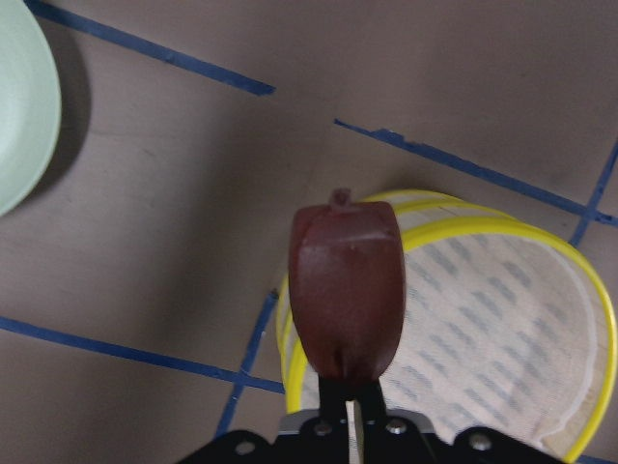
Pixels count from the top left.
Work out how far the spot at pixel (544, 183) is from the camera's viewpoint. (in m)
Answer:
0.391 m
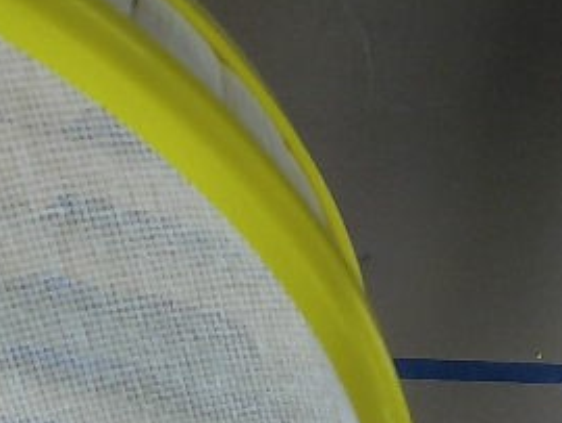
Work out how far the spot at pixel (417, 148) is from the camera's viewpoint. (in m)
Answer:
0.382 m
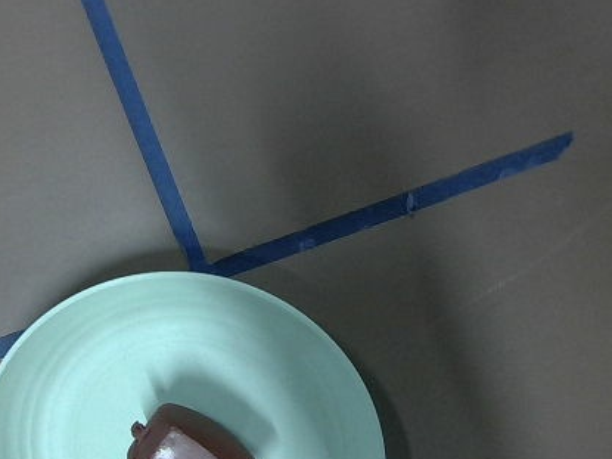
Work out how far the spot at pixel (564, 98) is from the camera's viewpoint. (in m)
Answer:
0.328 m
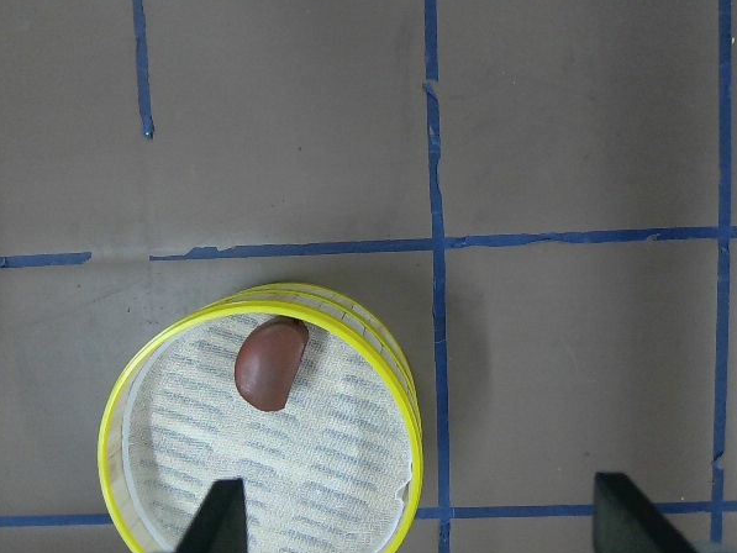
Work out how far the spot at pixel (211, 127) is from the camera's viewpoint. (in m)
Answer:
0.485 m
